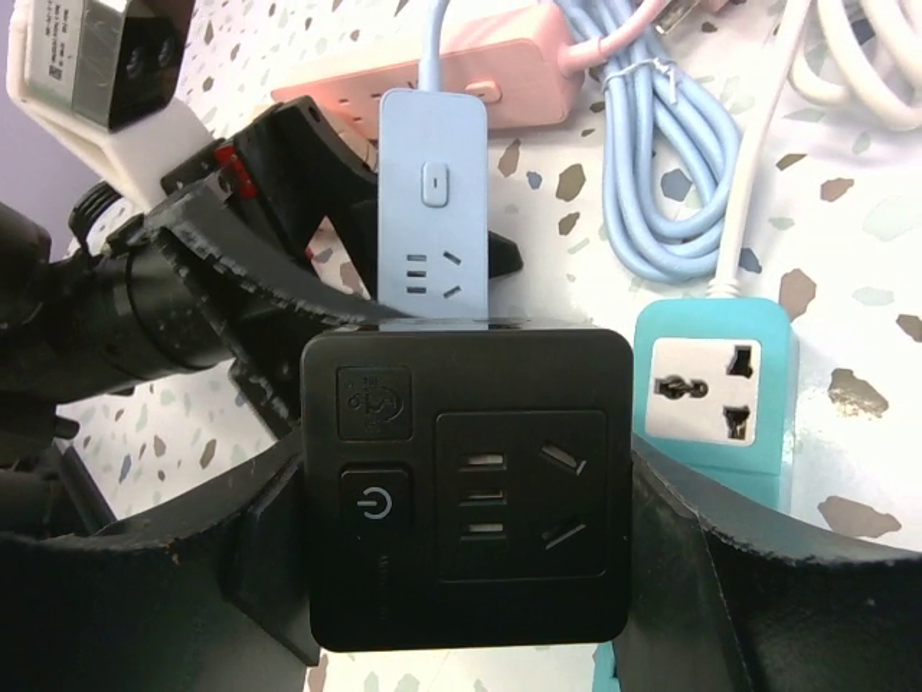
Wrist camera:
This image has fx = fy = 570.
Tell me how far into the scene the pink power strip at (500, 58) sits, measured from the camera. Approx. 24.3 centimetres
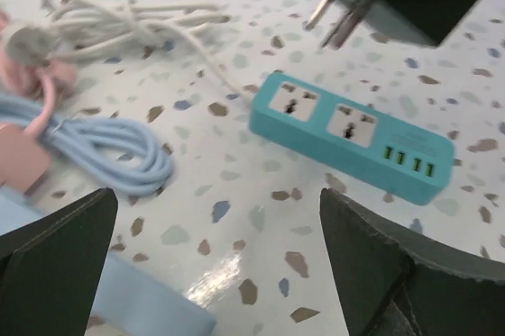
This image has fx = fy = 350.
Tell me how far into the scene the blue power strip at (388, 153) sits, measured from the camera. Approx. 26.2 centimetres
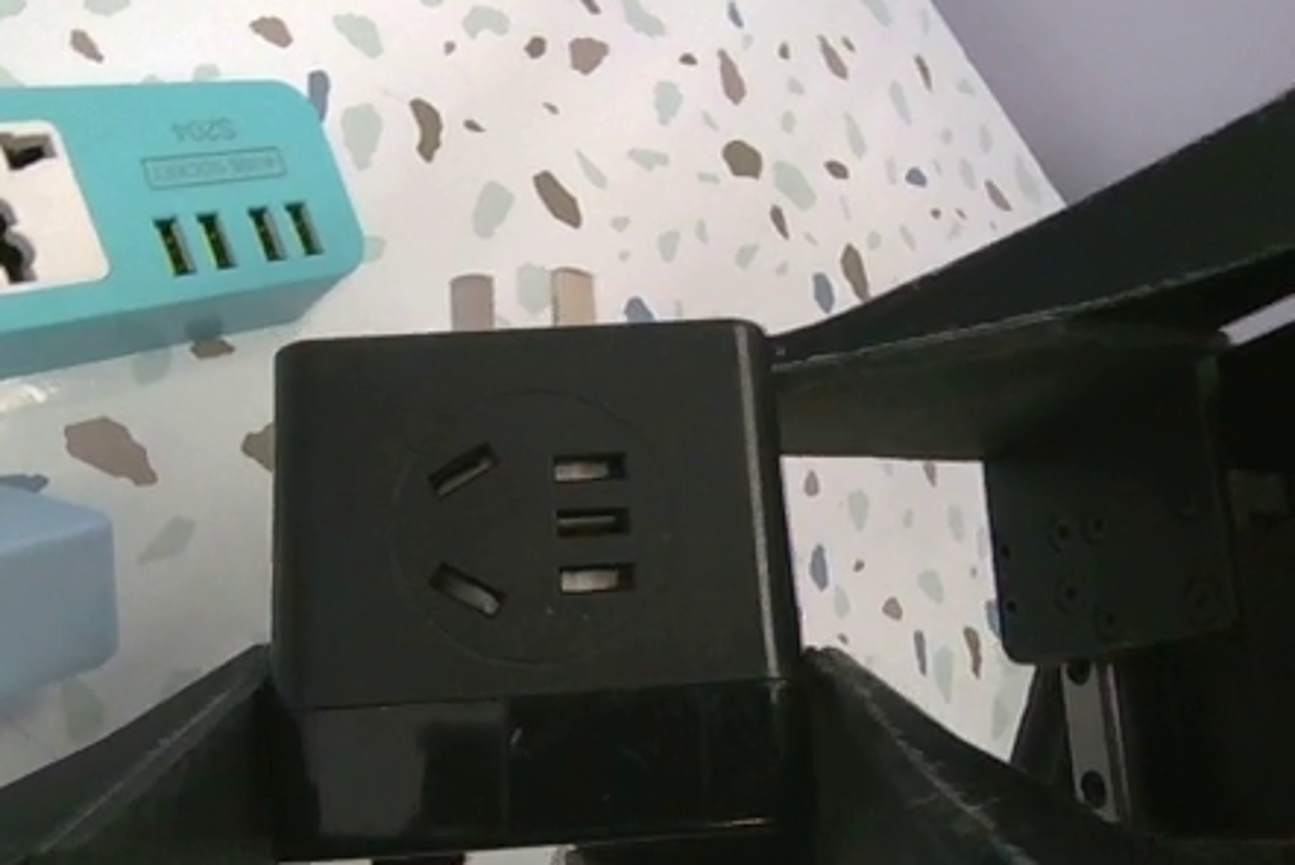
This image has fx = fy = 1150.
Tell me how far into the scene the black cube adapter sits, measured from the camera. Approx. 12.5 centimetres
